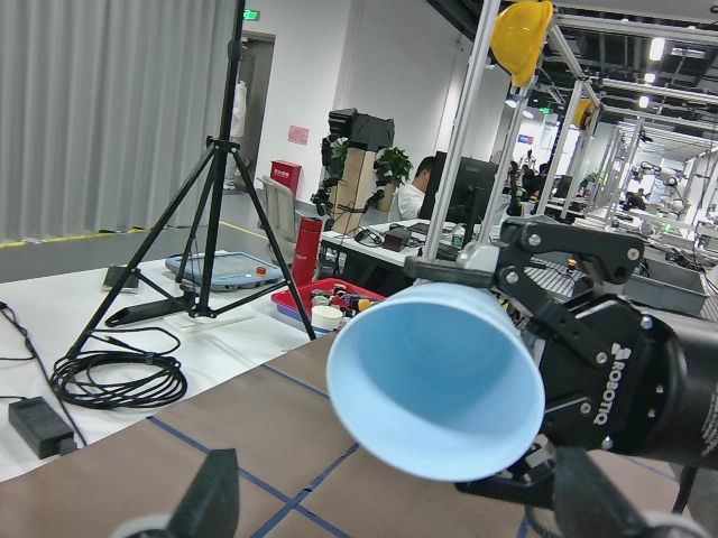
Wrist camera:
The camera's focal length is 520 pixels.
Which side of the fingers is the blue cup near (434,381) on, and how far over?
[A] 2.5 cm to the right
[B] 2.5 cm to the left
[A] 2.5 cm to the right
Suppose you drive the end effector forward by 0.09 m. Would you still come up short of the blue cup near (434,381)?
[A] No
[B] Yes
[B] Yes
